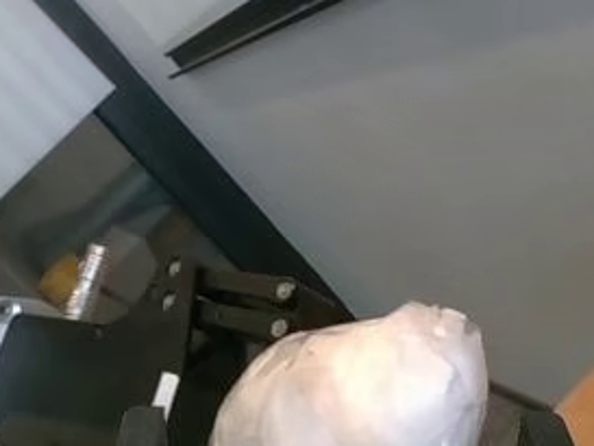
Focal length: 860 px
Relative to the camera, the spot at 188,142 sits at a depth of 8 ft.
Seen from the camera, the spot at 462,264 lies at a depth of 5 ft.
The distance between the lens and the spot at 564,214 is 3 ft.
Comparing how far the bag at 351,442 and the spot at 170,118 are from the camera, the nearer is the bag at 351,442.
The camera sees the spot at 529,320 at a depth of 5 ft.
